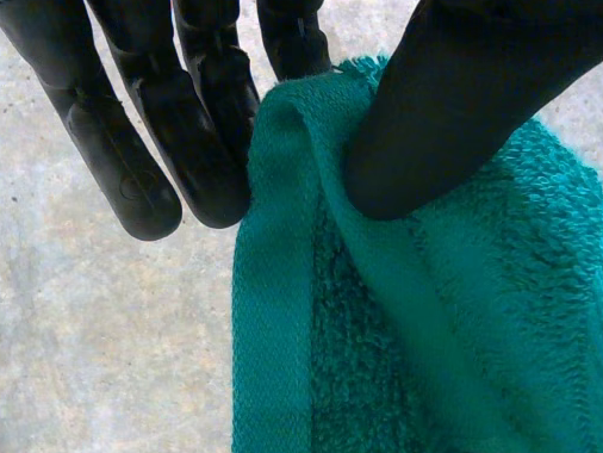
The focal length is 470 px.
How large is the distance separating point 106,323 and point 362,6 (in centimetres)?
57.1

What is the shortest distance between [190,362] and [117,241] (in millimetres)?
187

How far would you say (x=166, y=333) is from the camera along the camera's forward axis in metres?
0.604

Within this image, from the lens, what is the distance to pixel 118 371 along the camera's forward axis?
23.24 inches

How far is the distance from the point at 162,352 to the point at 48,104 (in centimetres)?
36.1

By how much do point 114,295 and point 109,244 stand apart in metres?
0.066

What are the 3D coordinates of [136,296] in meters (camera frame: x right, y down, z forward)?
(-0.217, 0.092, 0.601)

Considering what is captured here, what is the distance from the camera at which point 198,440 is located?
1.974 feet

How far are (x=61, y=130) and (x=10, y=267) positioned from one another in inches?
7.48

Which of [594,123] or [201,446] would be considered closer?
[201,446]

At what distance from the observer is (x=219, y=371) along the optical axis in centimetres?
61.3

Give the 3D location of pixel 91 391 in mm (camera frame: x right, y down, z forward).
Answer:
(-271, 213, 582)

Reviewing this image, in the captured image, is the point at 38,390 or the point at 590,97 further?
the point at 590,97

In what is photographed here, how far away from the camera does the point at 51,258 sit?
0.585m

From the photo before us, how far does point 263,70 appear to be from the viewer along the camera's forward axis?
25.78 inches

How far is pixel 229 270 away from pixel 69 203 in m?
0.227

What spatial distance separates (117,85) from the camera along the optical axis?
0.617 m

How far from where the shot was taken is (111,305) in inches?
23.40

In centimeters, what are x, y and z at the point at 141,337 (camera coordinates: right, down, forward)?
(-21.0, 14.6, 59.8)

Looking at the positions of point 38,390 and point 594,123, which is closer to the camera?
point 38,390

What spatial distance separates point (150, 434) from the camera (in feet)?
1.942
